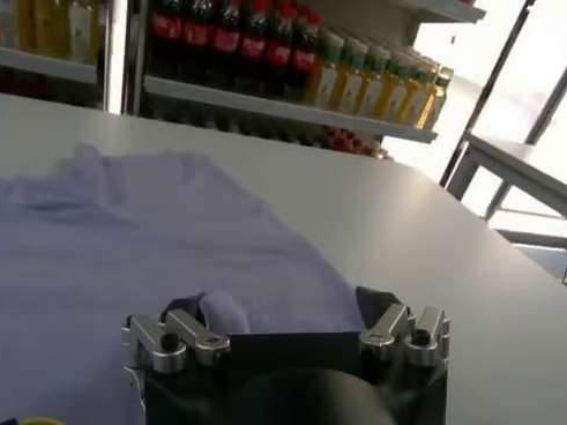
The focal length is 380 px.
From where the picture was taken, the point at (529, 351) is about 284 mm away.
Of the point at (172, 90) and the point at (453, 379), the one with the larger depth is the point at (172, 90).
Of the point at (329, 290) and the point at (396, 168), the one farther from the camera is the point at (396, 168).
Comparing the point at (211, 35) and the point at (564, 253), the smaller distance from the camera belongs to the point at (211, 35).
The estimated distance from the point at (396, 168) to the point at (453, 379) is 387 mm.
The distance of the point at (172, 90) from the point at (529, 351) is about 908 mm.
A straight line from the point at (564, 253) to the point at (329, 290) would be 2873 mm long.
